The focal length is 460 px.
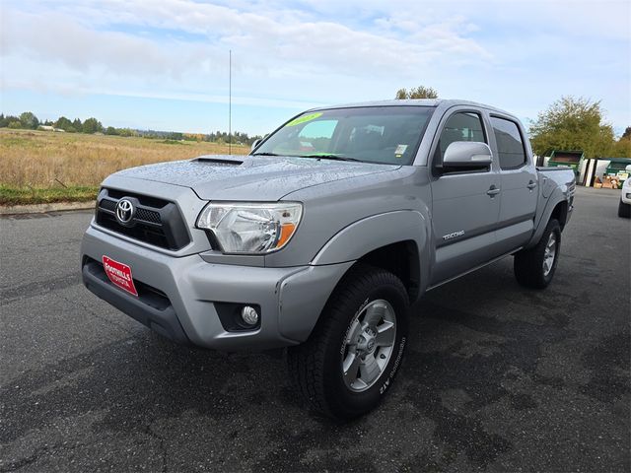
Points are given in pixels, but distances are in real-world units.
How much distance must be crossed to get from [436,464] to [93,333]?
2514 millimetres

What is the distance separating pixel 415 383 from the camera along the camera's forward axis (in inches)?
112

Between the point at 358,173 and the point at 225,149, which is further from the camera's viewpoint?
the point at 225,149

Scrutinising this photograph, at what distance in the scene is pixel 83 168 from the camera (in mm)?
12562

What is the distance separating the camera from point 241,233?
6.70 feet

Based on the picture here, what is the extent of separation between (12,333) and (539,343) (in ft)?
12.8

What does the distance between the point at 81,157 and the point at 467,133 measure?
15547mm

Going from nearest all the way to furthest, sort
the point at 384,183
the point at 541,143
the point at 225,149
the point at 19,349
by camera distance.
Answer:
the point at 384,183, the point at 19,349, the point at 225,149, the point at 541,143

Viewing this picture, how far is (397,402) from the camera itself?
2652 millimetres

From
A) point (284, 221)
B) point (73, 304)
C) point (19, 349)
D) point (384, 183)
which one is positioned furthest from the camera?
point (73, 304)

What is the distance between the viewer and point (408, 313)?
269cm

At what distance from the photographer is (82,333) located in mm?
3342

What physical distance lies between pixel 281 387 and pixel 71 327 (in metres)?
1.77

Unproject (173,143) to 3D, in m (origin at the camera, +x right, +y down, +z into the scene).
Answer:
(-19.16, -12.53, 62.16)

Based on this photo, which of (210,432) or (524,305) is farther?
(524,305)

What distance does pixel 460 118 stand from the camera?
3.39 metres

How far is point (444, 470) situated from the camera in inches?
82.9

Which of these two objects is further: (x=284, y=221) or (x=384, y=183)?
(x=384, y=183)

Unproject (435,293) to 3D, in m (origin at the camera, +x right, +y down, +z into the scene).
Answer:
(1.21, 0.57, 4.67)

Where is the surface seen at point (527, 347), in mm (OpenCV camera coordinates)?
(1594, 832, 3467)

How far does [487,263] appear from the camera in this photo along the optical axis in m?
3.79

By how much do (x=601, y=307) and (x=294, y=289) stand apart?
3.78 m

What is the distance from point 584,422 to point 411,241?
1.36 m
